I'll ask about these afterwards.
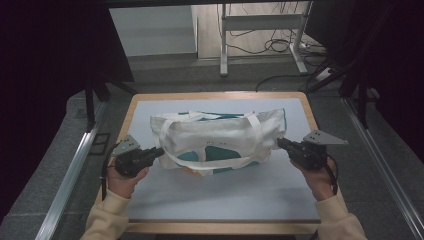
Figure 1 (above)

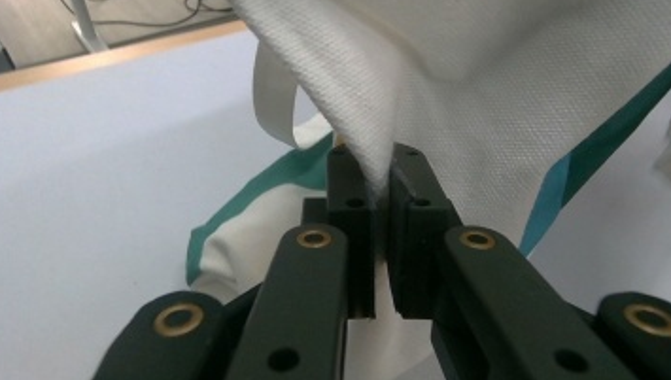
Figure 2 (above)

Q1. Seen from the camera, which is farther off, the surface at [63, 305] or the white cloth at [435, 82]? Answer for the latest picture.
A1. the surface at [63, 305]

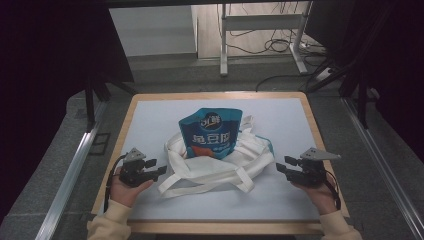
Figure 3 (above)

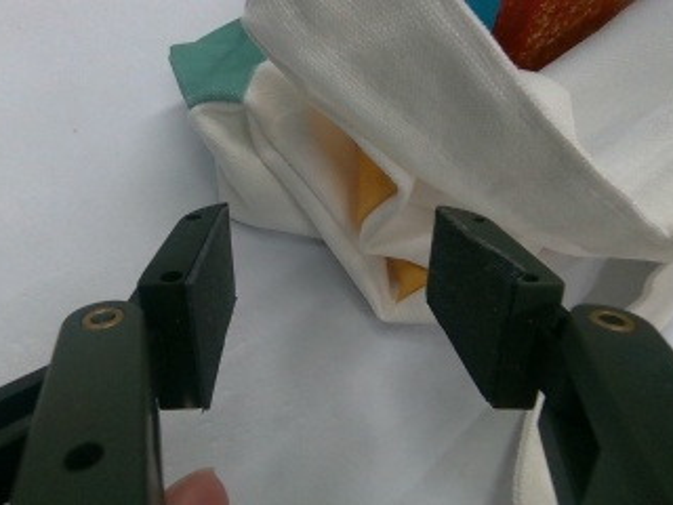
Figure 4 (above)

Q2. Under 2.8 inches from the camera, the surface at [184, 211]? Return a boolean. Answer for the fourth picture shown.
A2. false

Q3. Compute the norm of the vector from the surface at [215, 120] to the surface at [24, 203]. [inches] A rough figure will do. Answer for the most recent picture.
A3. approximately 3 inches

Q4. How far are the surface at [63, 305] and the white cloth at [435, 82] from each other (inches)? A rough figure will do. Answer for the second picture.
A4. approximately 9 inches

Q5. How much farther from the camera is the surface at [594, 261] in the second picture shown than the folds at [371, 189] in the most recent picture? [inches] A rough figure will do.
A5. 5 inches

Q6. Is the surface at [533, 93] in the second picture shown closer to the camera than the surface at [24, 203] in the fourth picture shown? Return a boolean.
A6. true

